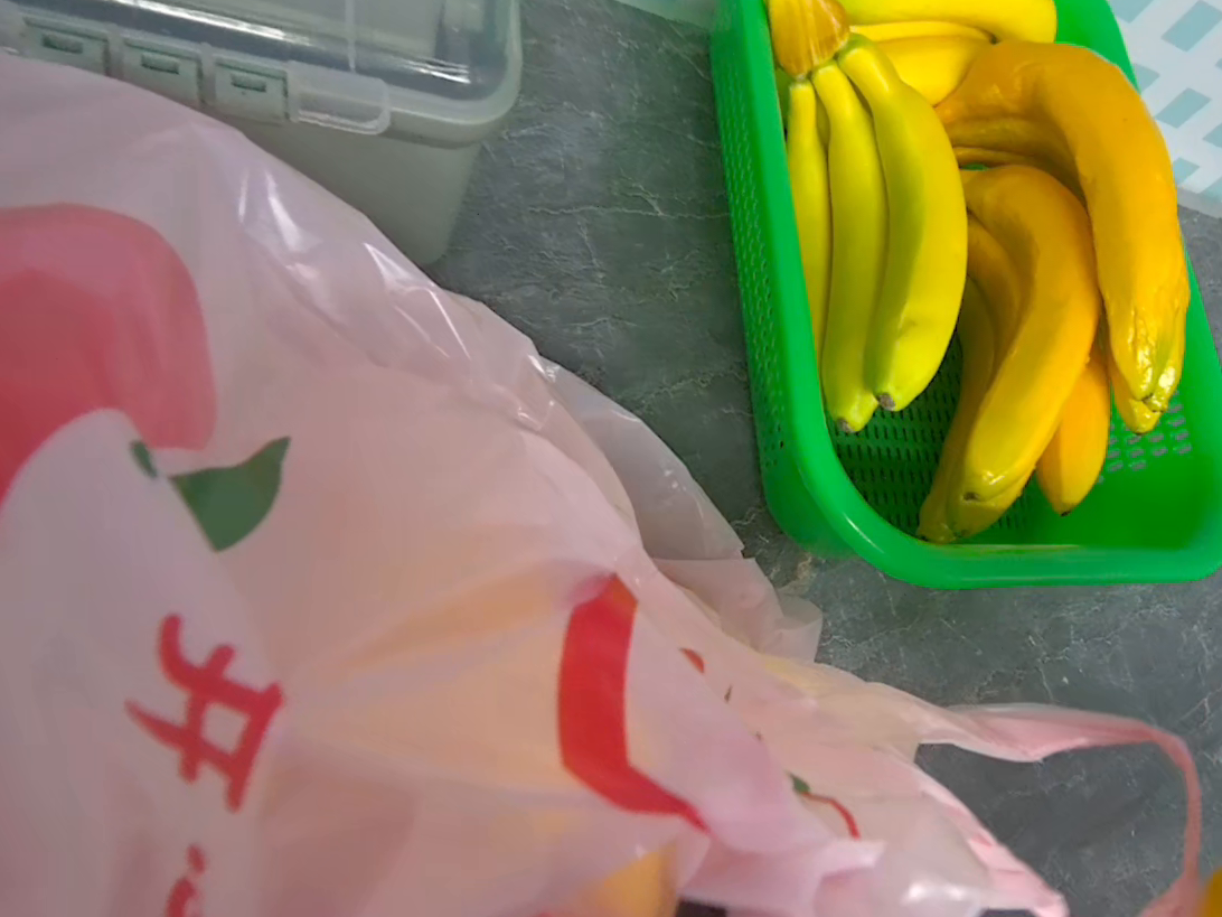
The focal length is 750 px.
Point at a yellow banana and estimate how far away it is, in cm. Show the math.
Position in the image: (924, 245)
Endpoints: (895, 72), (922, 390)
Size in the image = √((922 − 895)² + (390 − 72)²) = 319 px
Actual size ≈ 14.7 cm
Depth = focal length × actual size / size in the image = 750 × 14.7 / 319 = 34.6 cm
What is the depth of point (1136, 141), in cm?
33.3
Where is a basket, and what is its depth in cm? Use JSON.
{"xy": [1155, 525], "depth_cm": 39.6}
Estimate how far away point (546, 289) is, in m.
0.352
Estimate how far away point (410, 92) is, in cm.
22.2
